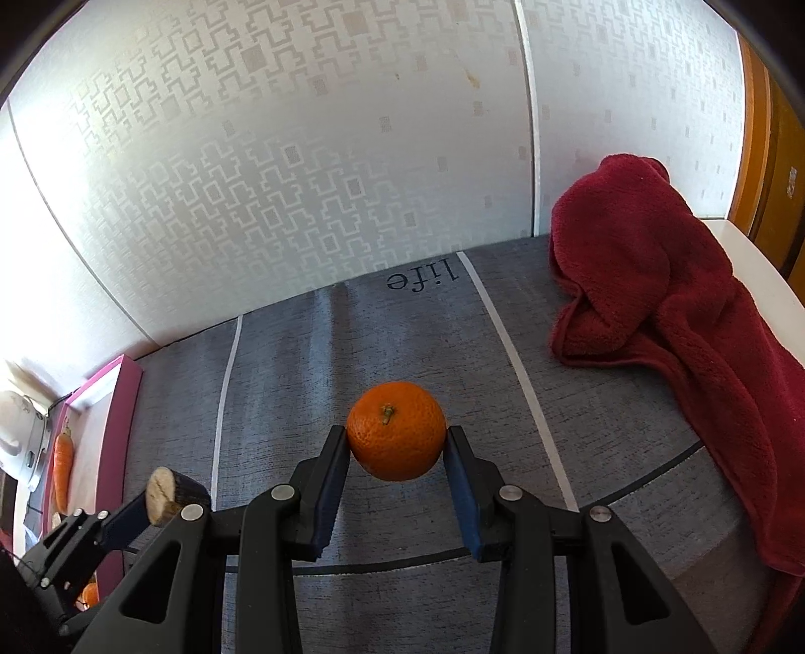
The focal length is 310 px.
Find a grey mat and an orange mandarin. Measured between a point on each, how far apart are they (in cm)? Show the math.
Grey mat: pixel (402, 327), depth ≈ 20.5 cm
Orange mandarin: pixel (397, 430), depth ≈ 10.3 cm
Difference across the image ≈ 4.3 cm
Depth difference = 20.5 - 10.3 = 10.2 cm
Straight-line distance = sqrt(difference across the image^2 + depth difference^2) = sqrt(4.3^2 + 10.2^2) = 11.1 cm
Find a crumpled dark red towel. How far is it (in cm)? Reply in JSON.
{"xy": [654, 302], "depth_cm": 13.7}
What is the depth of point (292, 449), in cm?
16.7
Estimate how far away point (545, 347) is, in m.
0.171
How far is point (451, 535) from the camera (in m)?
0.122
